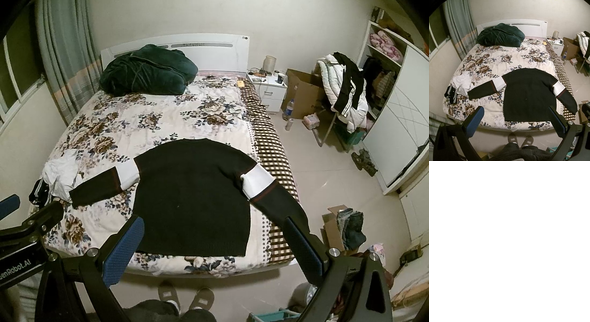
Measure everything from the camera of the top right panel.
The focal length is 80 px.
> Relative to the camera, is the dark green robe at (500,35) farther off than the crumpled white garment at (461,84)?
yes
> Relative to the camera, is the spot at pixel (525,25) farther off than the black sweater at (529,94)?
yes
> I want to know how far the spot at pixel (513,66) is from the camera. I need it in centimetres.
around 95.4 cm
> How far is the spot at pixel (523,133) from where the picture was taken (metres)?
around 0.864 m
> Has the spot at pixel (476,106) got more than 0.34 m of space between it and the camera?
yes
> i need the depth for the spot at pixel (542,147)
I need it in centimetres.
around 69.4 cm
